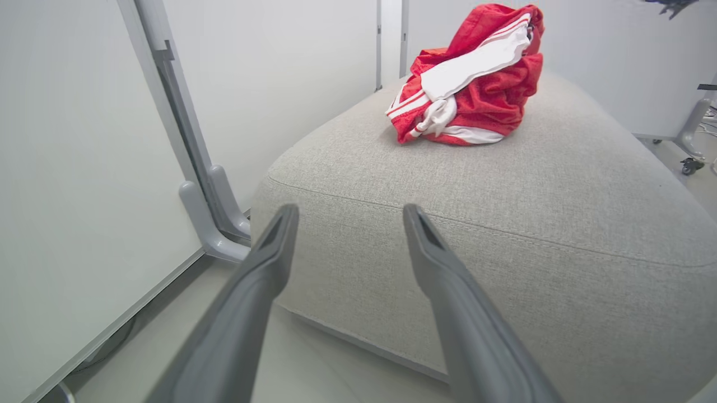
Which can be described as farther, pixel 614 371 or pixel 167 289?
pixel 167 289

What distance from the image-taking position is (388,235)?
29.8cm

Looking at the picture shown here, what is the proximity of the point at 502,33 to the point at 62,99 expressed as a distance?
61.3 centimetres

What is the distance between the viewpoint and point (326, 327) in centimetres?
45.7

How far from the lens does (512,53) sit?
31.3 cm

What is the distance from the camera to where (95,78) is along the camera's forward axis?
1.317 feet

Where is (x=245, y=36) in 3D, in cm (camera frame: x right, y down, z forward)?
(-27.6, -38.0, 65.3)

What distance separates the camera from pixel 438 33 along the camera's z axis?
117.0 cm

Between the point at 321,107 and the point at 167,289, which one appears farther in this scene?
the point at 321,107

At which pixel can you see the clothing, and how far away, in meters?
[476,95], 0.331 meters

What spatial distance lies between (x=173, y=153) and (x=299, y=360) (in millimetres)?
475

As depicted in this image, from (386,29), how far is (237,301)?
1471 mm

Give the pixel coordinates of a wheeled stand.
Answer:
[691,165]

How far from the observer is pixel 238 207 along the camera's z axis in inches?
28.07

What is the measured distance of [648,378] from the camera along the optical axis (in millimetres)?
227

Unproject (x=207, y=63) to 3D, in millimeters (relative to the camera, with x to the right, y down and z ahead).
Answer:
(-326, -279, 577)

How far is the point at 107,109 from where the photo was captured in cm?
42.4

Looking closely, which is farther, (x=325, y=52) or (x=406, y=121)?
(x=325, y=52)

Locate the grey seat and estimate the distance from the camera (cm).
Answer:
[503, 224], 26.1 cm

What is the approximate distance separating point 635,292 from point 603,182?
0.371 ft
